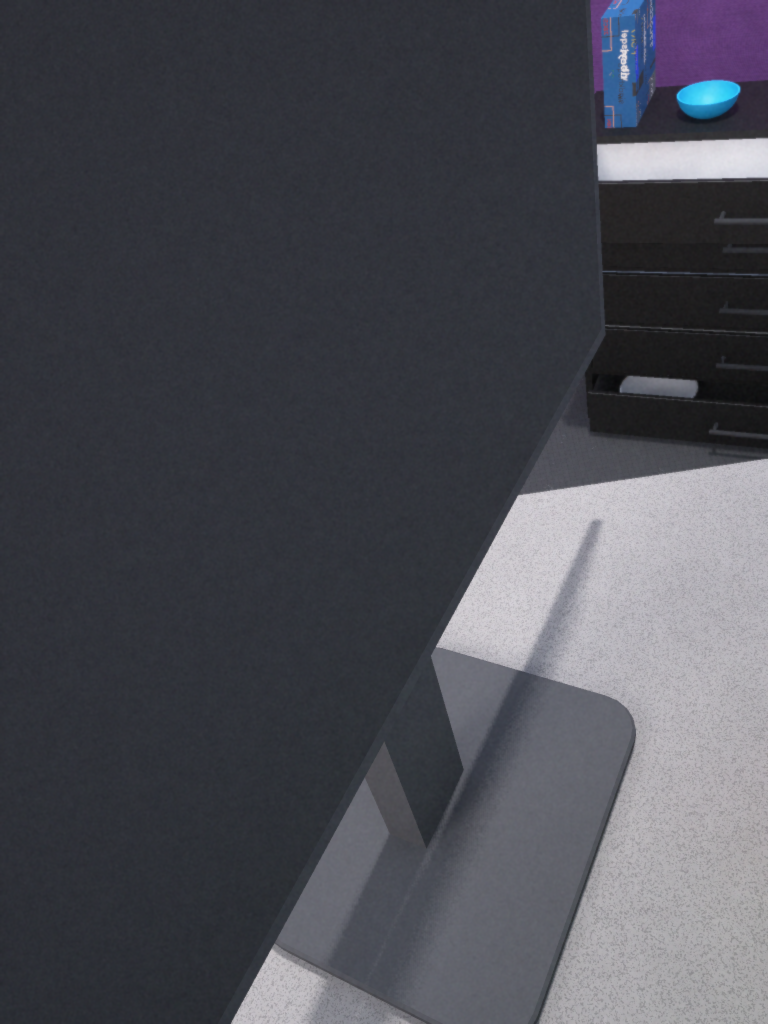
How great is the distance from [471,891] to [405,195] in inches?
14.78

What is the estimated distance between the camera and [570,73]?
1.519 ft

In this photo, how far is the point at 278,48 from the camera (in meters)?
0.260

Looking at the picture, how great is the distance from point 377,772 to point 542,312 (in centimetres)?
26.8

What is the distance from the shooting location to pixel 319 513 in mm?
329

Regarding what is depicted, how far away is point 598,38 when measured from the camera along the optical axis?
2769 millimetres

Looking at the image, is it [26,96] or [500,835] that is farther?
[500,835]

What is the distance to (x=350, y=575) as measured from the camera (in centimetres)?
35.9

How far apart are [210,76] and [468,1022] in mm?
446

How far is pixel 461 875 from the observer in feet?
1.671

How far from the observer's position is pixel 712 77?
272.2cm

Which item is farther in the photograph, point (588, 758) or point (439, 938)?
point (588, 758)

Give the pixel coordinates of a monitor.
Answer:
[286,500]

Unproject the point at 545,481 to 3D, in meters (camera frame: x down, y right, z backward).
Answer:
(-0.071, 0.377, -2.071)

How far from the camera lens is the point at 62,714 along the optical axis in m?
0.235

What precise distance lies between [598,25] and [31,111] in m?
3.010

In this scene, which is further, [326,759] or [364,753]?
[364,753]

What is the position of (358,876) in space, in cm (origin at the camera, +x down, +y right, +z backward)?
(21.5, -1.5, -52.2)
